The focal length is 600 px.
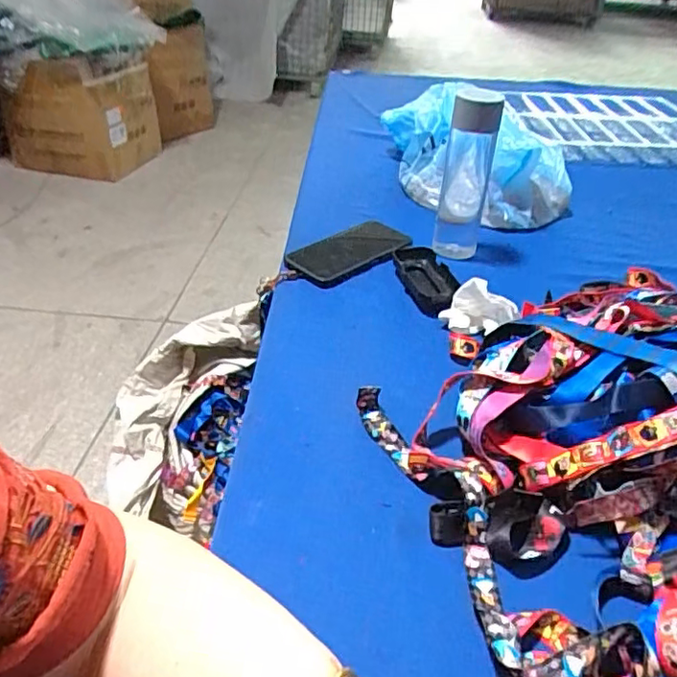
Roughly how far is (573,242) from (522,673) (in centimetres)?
65.8

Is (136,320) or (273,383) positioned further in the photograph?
(136,320)

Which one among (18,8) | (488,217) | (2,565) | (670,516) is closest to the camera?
(2,565)

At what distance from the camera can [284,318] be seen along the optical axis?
2.170ft

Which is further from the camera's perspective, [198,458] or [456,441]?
[198,458]

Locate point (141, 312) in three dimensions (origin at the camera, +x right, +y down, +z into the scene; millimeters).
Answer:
(-643, -87, 1967)

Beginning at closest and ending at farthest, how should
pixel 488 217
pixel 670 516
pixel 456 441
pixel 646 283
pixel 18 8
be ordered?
1. pixel 670 516
2. pixel 456 441
3. pixel 646 283
4. pixel 488 217
5. pixel 18 8

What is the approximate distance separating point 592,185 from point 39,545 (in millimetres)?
988

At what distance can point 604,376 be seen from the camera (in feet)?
1.475

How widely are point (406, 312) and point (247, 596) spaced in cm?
41.3

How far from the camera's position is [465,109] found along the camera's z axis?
2.171 feet

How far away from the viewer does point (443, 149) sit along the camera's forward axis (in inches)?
35.38

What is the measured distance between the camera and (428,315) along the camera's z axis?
2.200 ft

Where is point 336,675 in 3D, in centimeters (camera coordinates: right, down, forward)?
(-0.1, 16.4, 29.6)

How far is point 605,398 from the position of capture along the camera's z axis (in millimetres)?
435

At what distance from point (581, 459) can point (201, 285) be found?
5.785ft

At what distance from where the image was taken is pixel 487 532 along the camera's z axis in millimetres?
427

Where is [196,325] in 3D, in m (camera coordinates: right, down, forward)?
(-0.273, -0.025, 1.154)

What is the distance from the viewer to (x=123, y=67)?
2423 millimetres

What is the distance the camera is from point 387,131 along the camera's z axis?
3.572 ft

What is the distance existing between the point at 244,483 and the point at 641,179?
913 millimetres

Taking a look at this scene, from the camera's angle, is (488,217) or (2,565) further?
(488,217)

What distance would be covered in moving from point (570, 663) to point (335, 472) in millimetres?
211
